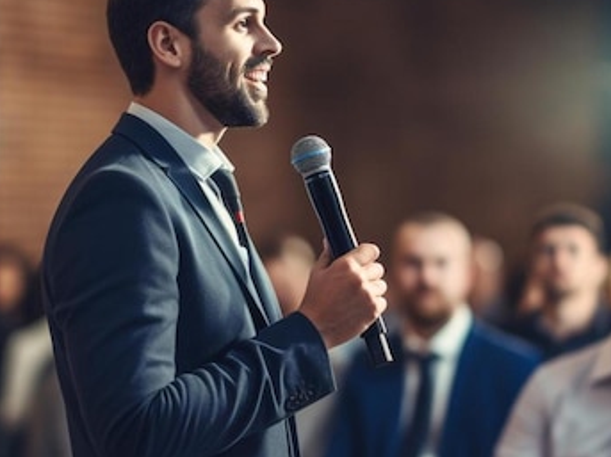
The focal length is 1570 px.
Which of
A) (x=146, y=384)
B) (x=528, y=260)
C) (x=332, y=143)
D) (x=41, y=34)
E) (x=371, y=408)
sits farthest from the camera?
(x=332, y=143)

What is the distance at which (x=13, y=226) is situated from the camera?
10188mm

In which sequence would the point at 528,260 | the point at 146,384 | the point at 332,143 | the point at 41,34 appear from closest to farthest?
the point at 146,384 → the point at 528,260 → the point at 41,34 → the point at 332,143

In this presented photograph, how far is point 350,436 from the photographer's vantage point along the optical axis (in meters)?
3.75

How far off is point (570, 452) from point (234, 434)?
170cm

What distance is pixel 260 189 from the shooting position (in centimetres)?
1232

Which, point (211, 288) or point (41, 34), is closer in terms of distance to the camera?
point (211, 288)

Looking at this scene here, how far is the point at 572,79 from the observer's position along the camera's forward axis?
1363cm

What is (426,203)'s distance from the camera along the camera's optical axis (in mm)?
13948

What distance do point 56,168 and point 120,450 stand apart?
9.07 m

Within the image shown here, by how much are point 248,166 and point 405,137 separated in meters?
2.11

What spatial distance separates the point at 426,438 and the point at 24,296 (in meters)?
3.90

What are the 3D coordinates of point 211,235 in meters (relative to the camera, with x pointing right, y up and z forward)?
(-0.11, -0.01, 1.83)

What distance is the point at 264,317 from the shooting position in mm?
1857

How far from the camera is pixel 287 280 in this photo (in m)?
5.50

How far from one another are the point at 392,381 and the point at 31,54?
716 centimetres

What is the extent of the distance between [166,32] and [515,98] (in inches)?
479

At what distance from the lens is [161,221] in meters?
1.75

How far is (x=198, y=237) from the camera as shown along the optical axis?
5.92ft

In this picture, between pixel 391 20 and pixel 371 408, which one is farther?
pixel 391 20

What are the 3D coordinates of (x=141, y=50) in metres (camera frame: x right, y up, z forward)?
(-0.20, 0.21, 1.88)

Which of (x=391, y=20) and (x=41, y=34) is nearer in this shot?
(x=41, y=34)

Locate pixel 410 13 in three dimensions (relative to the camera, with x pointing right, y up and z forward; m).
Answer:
(0.93, 1.91, 13.96)
